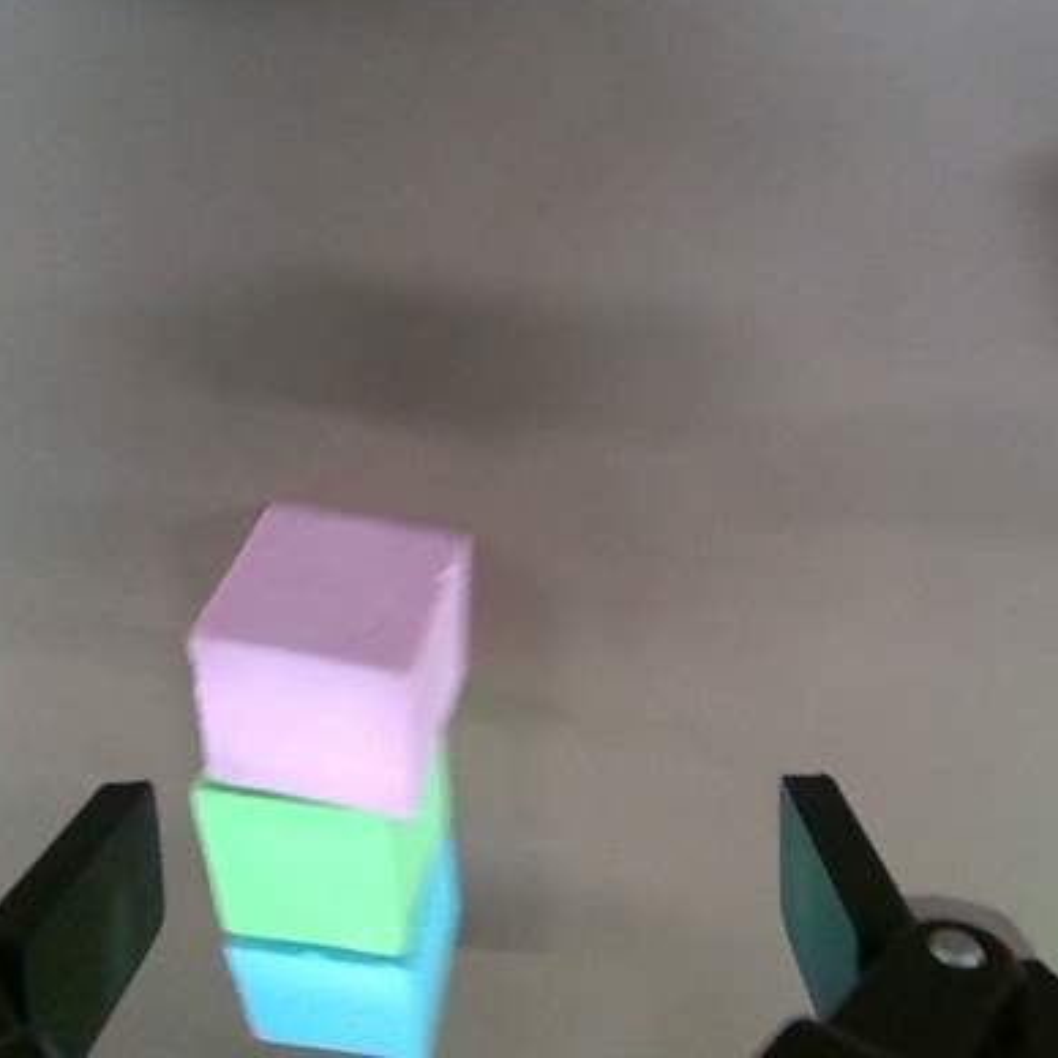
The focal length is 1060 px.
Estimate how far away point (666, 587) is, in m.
0.31
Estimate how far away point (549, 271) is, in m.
0.27
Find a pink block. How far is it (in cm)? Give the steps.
Pixel: (328, 642)
Edge pixels: (301, 795), (352, 516)
Apparent size = √((352 - 301)² + (795 - 516)²) = 284 px
True size ≈ 7.8 cm
Depth = focal length · true size / apparent size = 1060 · 7.8 / 284 = 29.1 cm
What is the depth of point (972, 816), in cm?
33.4
